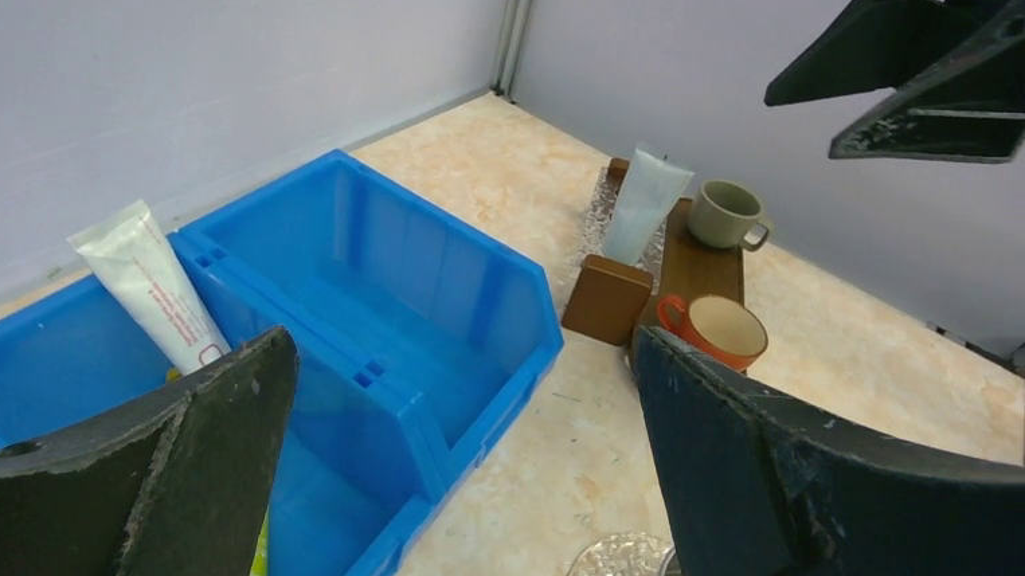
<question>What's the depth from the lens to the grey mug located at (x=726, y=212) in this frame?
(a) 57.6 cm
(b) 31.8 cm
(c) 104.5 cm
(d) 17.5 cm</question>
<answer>a</answer>
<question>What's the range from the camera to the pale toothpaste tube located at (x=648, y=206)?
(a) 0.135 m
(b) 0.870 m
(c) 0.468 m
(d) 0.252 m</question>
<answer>c</answer>
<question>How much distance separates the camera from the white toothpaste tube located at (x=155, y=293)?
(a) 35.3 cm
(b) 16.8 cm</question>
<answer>a</answer>
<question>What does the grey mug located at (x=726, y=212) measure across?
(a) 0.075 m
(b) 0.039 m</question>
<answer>a</answer>
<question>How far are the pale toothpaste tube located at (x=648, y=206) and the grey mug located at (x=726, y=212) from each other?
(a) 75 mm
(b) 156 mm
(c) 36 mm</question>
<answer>b</answer>
